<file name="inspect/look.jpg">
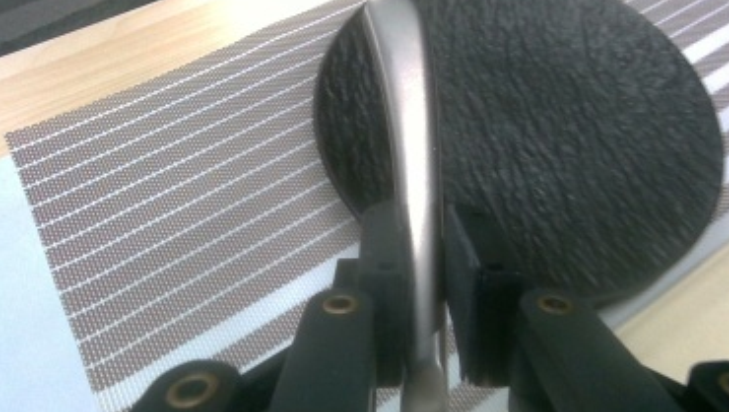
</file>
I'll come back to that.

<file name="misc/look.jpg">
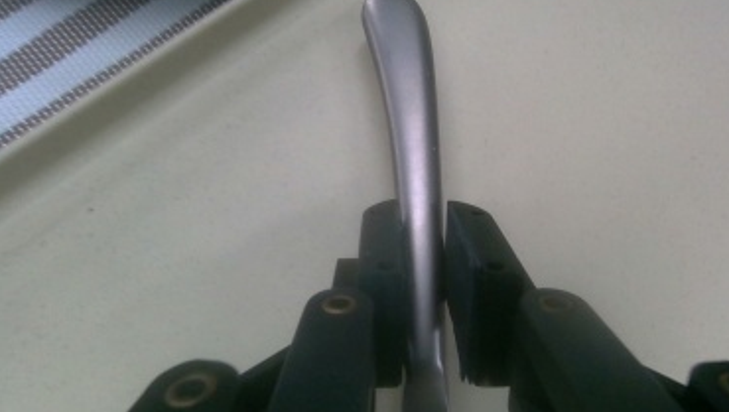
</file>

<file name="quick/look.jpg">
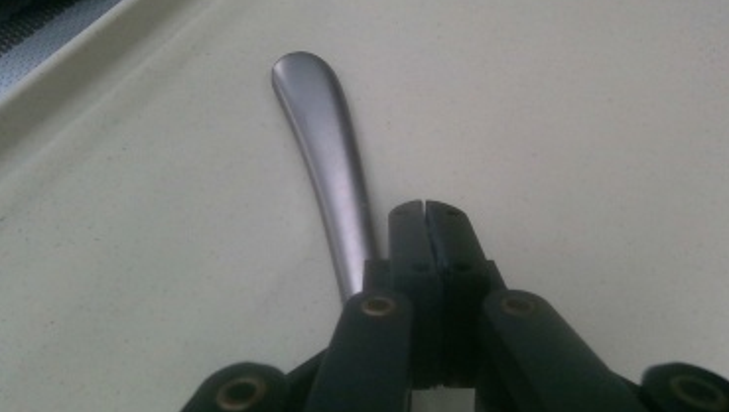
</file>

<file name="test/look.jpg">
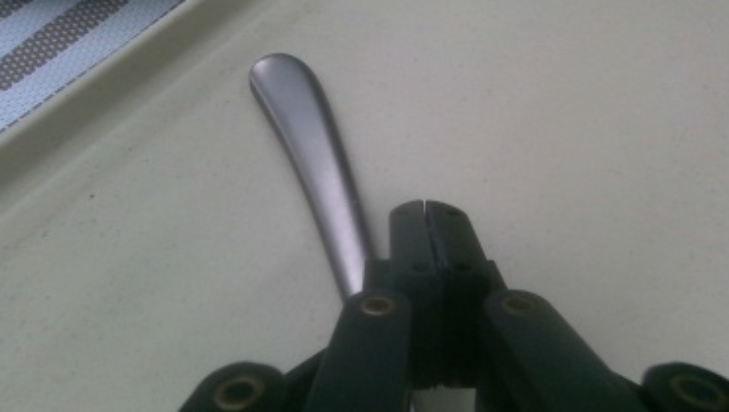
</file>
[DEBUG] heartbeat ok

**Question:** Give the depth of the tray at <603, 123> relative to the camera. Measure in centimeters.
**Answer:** 12.5 cm

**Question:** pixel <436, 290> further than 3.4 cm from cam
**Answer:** yes

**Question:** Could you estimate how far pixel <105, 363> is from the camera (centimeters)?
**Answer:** 10.0 cm

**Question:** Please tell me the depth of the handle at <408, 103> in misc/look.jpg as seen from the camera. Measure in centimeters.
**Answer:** 9.7 cm

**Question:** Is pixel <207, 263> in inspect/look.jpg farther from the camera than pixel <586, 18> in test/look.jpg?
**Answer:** yes

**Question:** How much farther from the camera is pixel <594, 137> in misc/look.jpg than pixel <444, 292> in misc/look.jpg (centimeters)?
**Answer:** 4.5 cm

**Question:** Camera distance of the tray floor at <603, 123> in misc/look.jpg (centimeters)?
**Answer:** 13.7 cm

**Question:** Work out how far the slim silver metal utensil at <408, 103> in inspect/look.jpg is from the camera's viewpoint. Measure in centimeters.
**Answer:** 9.6 cm

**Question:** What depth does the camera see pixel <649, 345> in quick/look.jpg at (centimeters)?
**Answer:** 10.5 cm

